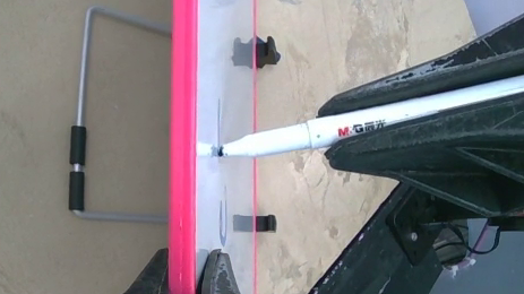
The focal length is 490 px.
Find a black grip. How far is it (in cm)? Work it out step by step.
Position in the image: (77, 131)
Edge pixels: (77, 163), (79, 125)
Size in pixels = sqrt((79 - 77)^2 + (163 - 125)^2) = 38 px
Actual size ≈ 2.7 cm
Depth = focal length * actual size / size in pixels = 490 * 2.7 / 38 = 34.8 cm
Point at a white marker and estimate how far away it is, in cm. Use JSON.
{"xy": [314, 135], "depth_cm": 16.0}
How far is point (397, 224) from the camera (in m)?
0.561
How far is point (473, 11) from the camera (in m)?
0.747
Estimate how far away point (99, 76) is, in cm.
36.4
